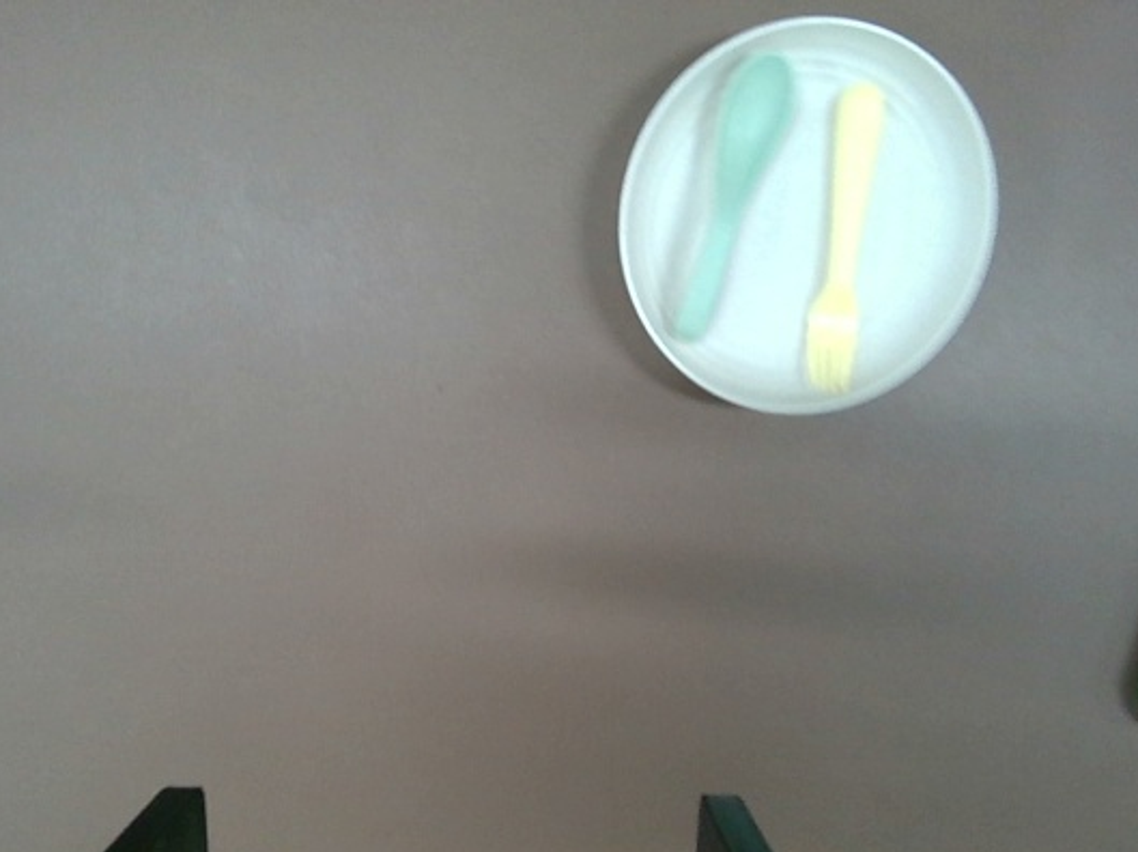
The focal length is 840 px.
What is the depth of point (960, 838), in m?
0.55
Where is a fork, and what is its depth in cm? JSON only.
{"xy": [846, 226], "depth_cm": 45.7}
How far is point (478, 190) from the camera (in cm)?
45.9
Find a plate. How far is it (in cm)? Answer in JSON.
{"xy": [930, 194], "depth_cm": 45.7}
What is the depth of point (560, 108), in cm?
45.0
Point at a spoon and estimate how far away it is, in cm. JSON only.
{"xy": [730, 192], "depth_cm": 45.2}
